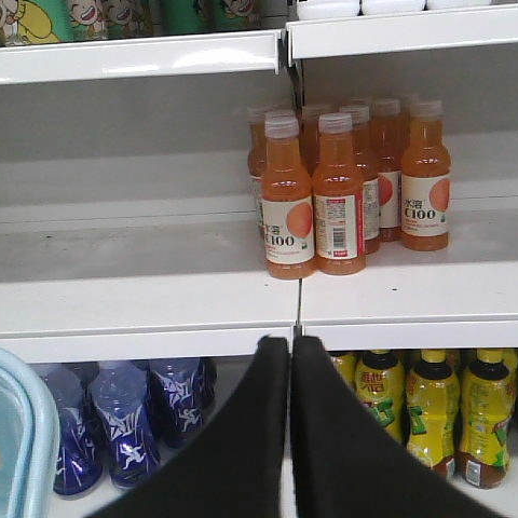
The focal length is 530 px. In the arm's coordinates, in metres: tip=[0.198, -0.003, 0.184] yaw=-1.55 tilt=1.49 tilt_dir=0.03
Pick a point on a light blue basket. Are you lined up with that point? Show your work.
Light blue basket: at (1, 453)
Going straight down, the gripper lands: below the picture
Error right in the picture ~ -0.154 m
Error up in the picture ~ 0.109 m
Picture right, in the arm's axes = (cos(yaw), sin(yaw)) = (cos(-1.55), sin(-1.55)) = (0.021, -1.000)
Picture up, in the arm's axes = (-sin(yaw), cos(yaw)) = (1.000, 0.021)
Move = error right * picture right + error up * picture up = -0.154 * (0.021, -1.000) + 0.109 * (1.000, 0.021) = (0.106, 0.156) m
Target = tip + move = (0.198, -0.003) + (0.106, 0.156) = (0.304, 0.153) m
Distance to move = sqrt(0.106**2 + 0.156**2) = 0.189 m
Lined up (within 0.02 m)? 0.189 >= 0.02, so no
